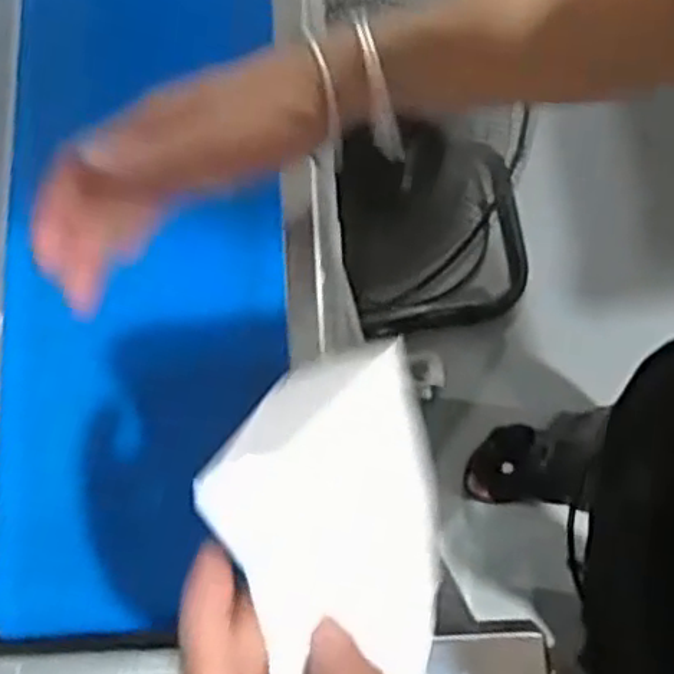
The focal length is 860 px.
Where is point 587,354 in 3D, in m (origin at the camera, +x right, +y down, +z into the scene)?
(0.394, 0.025, 1.349)

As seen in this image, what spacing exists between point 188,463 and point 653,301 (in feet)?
3.492

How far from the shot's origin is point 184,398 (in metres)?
0.468

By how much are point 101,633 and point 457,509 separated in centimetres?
88.4

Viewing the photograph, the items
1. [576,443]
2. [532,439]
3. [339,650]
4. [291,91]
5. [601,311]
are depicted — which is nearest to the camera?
[339,650]

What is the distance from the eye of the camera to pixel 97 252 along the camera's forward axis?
36.8 centimetres

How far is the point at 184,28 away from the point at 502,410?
89.6 centimetres

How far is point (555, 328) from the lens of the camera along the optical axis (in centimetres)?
134.8

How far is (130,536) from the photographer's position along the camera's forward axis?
448 millimetres

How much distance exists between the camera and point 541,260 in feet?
4.347

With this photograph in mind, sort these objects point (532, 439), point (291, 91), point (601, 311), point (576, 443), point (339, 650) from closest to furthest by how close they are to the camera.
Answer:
point (339, 650) → point (291, 91) → point (576, 443) → point (532, 439) → point (601, 311)

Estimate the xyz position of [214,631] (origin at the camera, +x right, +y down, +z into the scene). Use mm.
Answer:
(-38, 91, 281)

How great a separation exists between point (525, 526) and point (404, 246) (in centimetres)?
44.4

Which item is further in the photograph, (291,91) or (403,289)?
(403,289)

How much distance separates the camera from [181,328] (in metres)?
0.471

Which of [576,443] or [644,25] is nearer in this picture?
[644,25]

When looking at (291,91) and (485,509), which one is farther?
(485,509)

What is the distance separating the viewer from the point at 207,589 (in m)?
0.287

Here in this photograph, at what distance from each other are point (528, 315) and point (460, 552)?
1.214ft

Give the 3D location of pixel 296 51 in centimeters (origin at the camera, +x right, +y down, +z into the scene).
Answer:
(-1.7, -12.4, 36.3)

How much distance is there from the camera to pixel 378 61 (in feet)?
1.173

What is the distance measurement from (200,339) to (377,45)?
19.2 centimetres

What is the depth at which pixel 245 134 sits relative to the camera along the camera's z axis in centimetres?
34.0
